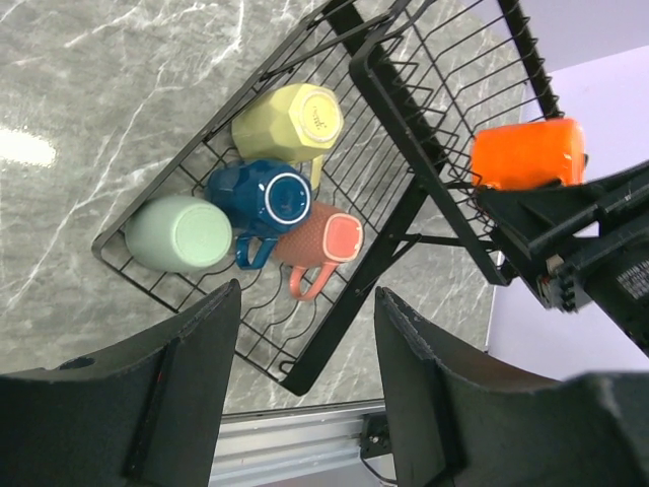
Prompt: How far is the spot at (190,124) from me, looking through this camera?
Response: 43.9 centimeters

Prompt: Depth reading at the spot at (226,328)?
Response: 13.0 centimeters

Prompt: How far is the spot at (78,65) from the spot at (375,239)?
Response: 40.7 centimeters

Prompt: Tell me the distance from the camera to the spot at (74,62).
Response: 37.2 centimeters

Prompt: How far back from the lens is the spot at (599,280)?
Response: 27.0 centimeters

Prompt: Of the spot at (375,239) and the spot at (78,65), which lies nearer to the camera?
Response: the spot at (78,65)

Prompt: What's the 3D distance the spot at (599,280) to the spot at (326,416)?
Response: 42.8 centimeters

